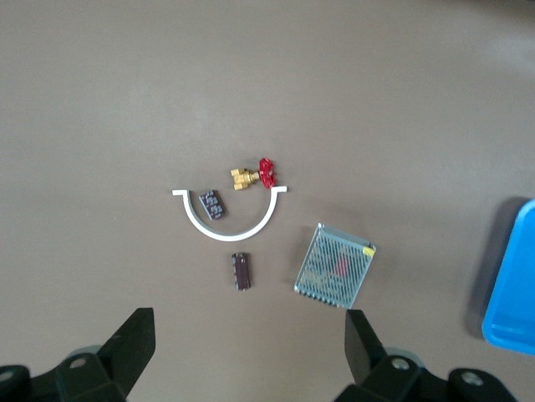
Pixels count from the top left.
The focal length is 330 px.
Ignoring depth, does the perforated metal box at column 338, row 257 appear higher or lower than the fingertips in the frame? higher
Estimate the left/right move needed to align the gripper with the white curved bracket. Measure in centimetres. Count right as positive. -10.4
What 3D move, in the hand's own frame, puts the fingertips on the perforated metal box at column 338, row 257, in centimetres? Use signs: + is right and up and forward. [12.5, -6.0, 37.8]
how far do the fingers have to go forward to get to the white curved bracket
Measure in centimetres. 40.3
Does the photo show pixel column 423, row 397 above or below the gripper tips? below
